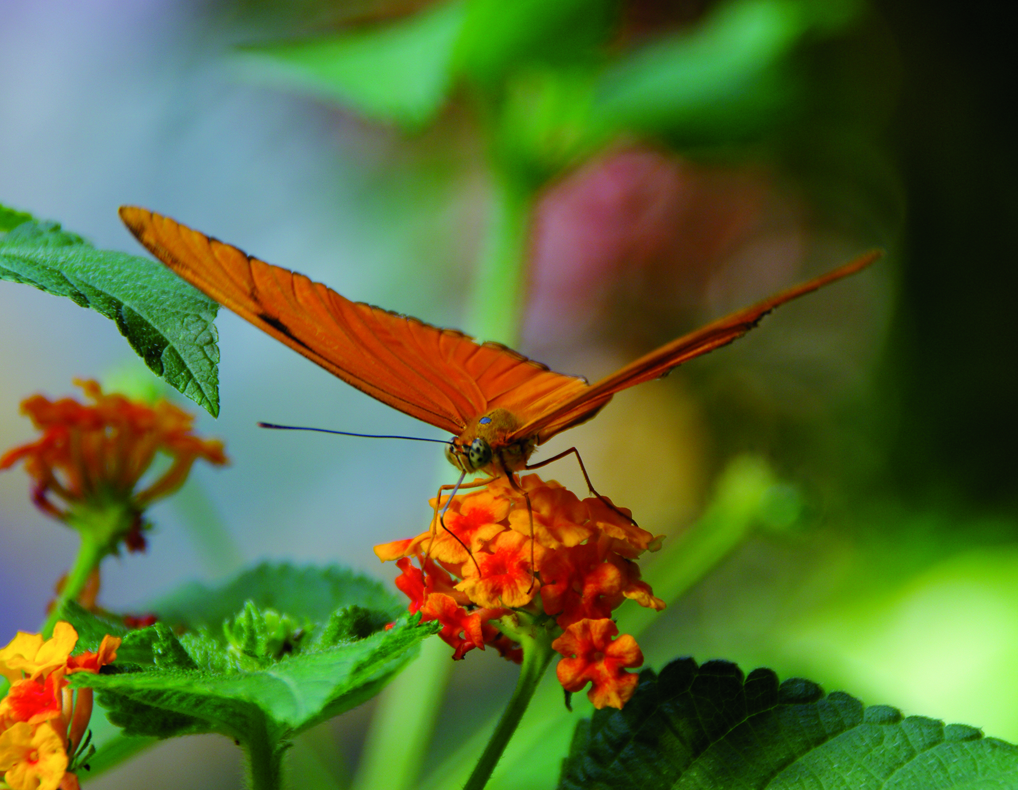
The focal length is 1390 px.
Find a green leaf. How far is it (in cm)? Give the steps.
Pixel: (255, 655)
Endpoints: (76, 683), (432, 625)
Span in the image = sqrt((432 - 76)^2 + (683 - 625)^2) = 361 px
Physical span: about 3.4 cm
Distance from the camera = focal length * physical span / span in the image = 1390 * 3.4 / 361 = 13.1 cm
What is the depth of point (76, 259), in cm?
13.4
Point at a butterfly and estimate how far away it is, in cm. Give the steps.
Pixel: (431, 354)
Endpoints: (120, 216), (863, 267)
Span in the image = sqrt((863 - 120)^2 + (267 - 216)^2) = 745 px
Physical span: about 8.0 cm
Distance from the camera = focal length * physical span / span in the image = 1390 * 8.0 / 745 = 14.9 cm
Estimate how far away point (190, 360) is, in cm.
12.5
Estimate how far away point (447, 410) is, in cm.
16.4
